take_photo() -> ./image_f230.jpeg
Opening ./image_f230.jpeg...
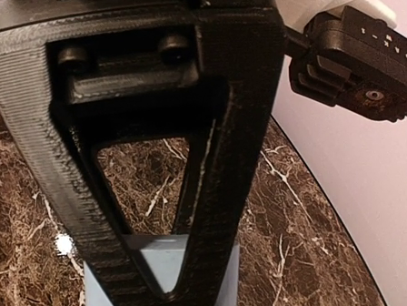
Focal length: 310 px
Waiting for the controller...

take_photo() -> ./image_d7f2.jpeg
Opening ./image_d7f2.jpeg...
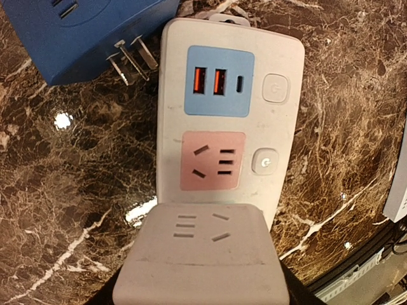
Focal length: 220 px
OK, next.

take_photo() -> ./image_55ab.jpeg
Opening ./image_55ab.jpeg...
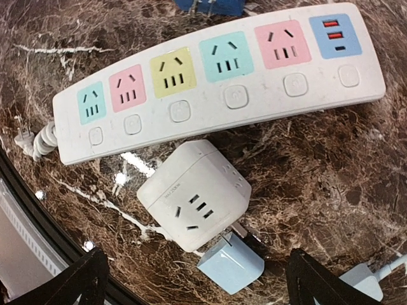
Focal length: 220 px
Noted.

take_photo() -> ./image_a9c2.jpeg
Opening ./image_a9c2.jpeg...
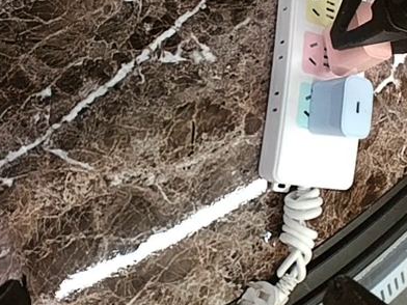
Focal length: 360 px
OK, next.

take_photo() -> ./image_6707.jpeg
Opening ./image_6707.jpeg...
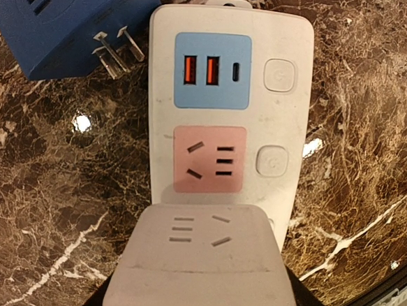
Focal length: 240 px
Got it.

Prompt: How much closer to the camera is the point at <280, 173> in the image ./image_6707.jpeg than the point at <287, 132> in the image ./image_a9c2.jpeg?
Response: 14 cm

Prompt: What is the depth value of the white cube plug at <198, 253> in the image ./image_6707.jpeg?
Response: 7 cm

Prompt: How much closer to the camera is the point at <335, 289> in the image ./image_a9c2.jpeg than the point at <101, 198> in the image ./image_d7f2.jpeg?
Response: 5 cm

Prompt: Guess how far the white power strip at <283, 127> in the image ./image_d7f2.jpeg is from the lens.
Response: 12 cm

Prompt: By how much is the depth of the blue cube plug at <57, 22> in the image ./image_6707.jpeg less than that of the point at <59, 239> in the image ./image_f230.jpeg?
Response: 29 cm

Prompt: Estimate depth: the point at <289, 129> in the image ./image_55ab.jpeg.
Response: 16 cm

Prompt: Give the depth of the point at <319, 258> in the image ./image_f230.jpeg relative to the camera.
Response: 50 cm

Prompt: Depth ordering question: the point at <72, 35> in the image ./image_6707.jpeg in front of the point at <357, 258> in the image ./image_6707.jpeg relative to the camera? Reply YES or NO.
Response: YES

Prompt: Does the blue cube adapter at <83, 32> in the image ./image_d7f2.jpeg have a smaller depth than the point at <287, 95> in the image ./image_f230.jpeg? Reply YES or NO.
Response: YES

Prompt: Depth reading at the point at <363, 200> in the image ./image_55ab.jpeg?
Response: 15 cm

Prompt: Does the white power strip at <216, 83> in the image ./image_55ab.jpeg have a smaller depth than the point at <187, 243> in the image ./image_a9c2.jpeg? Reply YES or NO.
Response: YES

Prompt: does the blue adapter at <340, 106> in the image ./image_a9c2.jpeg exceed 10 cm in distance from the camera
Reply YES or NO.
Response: YES

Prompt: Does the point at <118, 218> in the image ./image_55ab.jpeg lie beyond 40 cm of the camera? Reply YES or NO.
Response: NO

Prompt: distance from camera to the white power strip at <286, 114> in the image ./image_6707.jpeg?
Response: 11 cm

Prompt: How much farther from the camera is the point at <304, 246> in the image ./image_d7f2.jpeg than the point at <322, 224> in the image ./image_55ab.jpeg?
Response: 5 cm

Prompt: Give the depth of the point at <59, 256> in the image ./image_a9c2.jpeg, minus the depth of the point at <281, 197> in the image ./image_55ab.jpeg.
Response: 8 cm

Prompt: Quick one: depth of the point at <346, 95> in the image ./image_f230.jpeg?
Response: 11 cm

